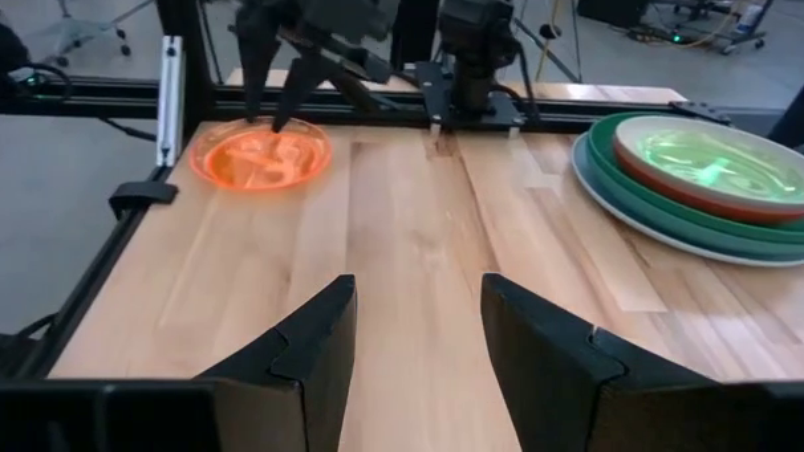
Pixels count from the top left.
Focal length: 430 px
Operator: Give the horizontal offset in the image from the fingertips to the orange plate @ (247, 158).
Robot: 16.6 cm left
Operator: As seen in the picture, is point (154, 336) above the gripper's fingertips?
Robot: no
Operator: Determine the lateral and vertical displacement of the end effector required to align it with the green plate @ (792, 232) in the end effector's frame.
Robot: 34.5 cm right; 8.8 cm down
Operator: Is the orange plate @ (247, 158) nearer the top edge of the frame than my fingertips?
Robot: yes
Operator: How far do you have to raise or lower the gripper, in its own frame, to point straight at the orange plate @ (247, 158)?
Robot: 5.3 cm down
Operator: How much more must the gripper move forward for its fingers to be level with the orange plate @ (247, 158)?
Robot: 38.2 cm
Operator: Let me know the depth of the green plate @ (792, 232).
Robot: 37.3 cm
